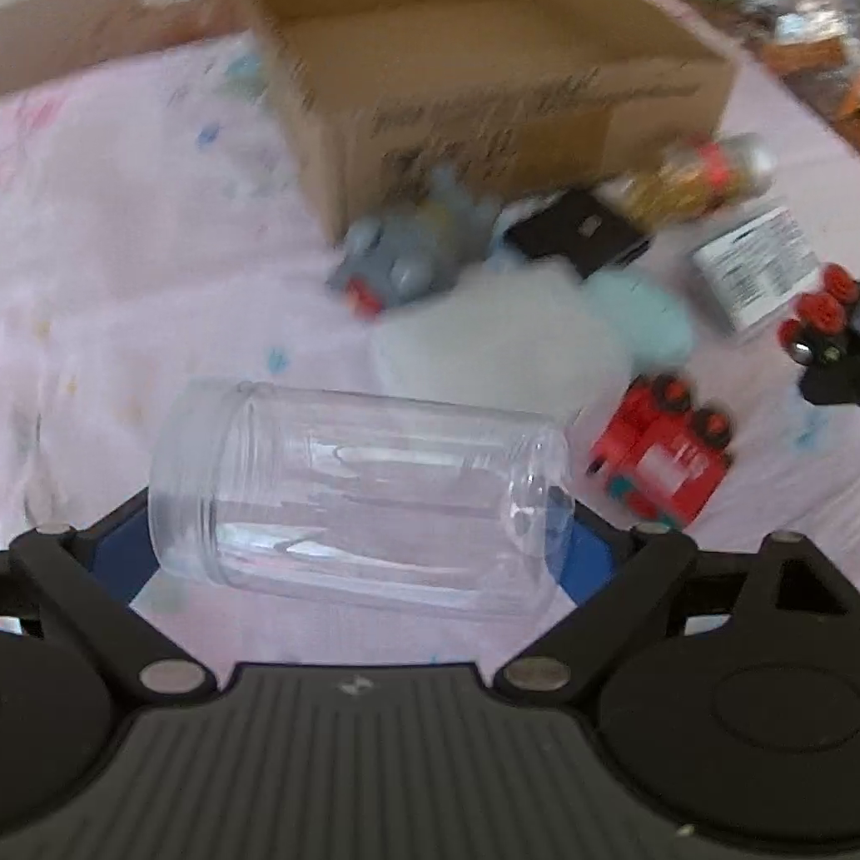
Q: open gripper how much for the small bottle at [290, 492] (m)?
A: 0.041 metres
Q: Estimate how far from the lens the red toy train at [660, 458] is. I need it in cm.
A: 20.3 centimetres
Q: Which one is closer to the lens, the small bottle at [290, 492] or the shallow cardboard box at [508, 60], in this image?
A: The small bottle
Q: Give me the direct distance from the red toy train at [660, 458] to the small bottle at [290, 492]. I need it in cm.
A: 15.1 centimetres
